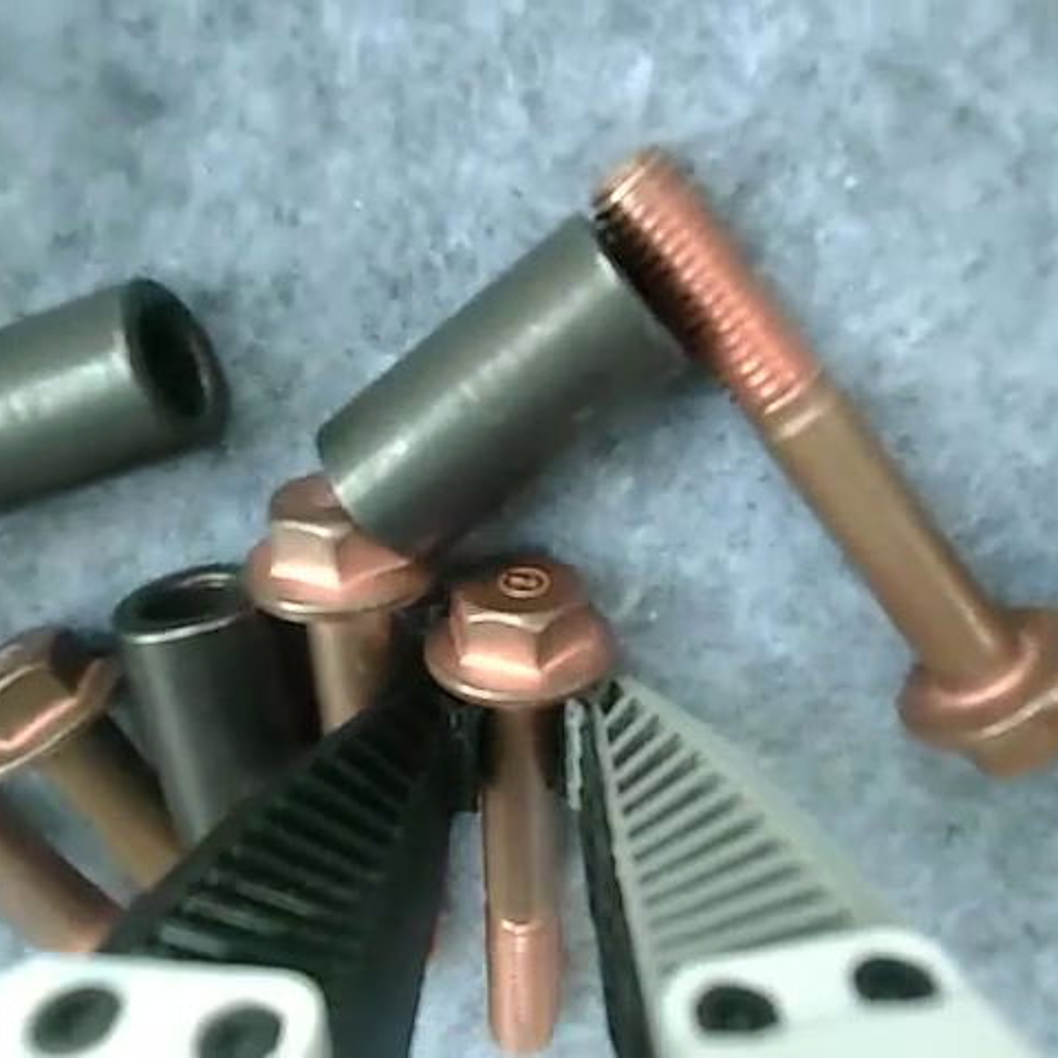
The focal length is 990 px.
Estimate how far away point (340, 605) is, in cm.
10.4
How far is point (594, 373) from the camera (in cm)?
9.3
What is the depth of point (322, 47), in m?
0.096
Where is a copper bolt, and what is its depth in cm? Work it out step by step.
Pixel: (990, 693)
Endpoints: (602, 231), (1057, 750)
Span in the image = sqrt((1057 - 602)^2 + (750 - 231)^2) = 690 px
True span: about 7.3 cm
Depth = focal length * true span / span in the image = 990 * 7.3 / 690 = 10.5 cm
